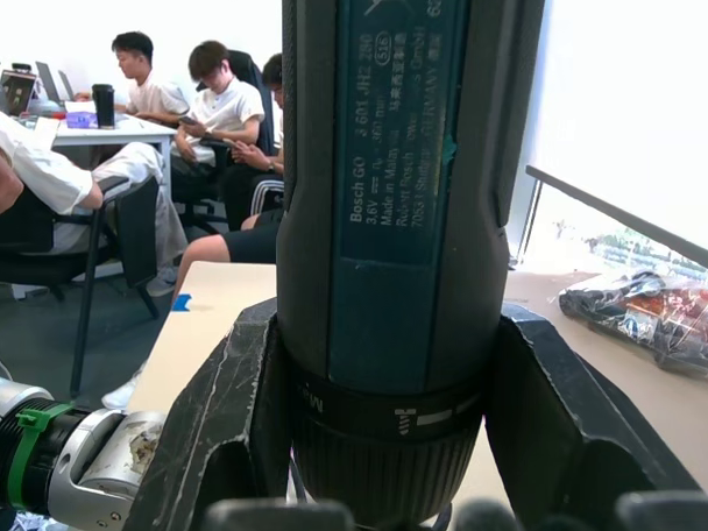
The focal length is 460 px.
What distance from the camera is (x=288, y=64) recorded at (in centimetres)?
6.3

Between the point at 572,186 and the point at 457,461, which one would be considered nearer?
the point at 457,461

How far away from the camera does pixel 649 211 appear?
3.014ft

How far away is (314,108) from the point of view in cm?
6.1

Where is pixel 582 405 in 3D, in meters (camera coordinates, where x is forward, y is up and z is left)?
(0.060, -0.018, -0.030)

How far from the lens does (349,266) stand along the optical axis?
64 millimetres

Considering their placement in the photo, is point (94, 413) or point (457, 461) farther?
point (94, 413)

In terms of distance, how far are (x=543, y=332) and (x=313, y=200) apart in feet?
0.14

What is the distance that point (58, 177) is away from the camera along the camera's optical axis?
1174mm

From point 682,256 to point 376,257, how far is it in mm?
963

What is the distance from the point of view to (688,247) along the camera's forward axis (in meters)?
0.81

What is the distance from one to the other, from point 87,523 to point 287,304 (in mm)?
231

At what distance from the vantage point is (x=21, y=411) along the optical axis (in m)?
0.24

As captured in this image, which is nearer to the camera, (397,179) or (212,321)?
(397,179)

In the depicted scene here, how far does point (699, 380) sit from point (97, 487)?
1.907 feet

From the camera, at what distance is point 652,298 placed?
1.854 feet

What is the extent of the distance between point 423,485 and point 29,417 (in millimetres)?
242

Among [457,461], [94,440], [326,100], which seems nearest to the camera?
[326,100]

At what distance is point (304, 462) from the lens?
8.7cm

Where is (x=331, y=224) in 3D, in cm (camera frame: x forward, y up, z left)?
(6.3, 0.6, 0.3)

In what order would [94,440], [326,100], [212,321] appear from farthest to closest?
[212,321], [94,440], [326,100]

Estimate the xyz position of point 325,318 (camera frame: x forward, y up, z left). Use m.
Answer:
(0.068, -0.008, 0.004)

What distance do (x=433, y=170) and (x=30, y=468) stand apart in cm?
27.1
